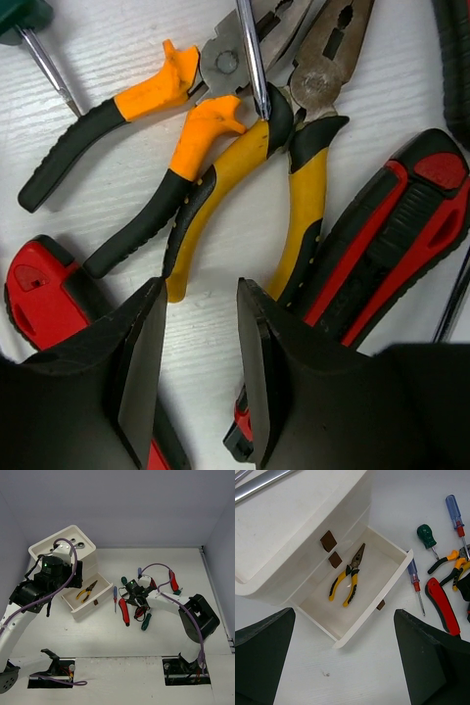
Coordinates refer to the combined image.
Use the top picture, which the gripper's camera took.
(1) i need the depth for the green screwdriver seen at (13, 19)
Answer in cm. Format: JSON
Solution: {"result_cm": 13.2}
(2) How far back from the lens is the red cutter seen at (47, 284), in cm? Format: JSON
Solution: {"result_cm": 15.4}
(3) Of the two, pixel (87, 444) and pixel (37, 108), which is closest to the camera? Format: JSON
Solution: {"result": "pixel (87, 444)"}
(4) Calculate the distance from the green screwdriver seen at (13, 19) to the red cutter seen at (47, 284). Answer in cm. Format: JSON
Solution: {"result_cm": 10.1}
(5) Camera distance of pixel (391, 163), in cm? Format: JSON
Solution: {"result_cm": 14.7}
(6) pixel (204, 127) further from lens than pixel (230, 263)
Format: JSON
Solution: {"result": false}
